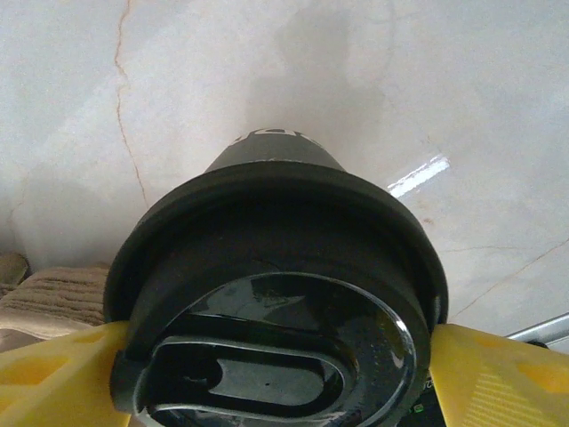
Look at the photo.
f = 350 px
**Tell me the distance between the camera and the surface at x=446, y=390. I need it in centimeters.**
About 8.5 centimeters.

**What's the depth of the surface at x=339, y=238 in this frame? I need it in centimeters.**
About 7.2 centimeters.

**Does the gap between the lens and the surface at x=109, y=299 exceed 4 centimeters? (Y/N)**
Y.

**depth check: the surface at x=128, y=299 vs the surface at x=527, y=302, which is farther**
The surface at x=527, y=302.

**Could you tell me how far apart the surface at x=446, y=390 and the surface at x=348, y=181 really are? I need it in centimeters.**
About 5.7 centimeters.

**In this picture, how far from the camera is the surface at x=284, y=398? I need it in centimeters.**
About 8.2 centimeters.

**depth of the surface at x=348, y=181
I need it in centimeters.**
About 7.8 centimeters.

**How far does the surface at x=527, y=302 sit from the surface at x=128, y=299? I need it in centimeters.**
About 24.6 centimeters.

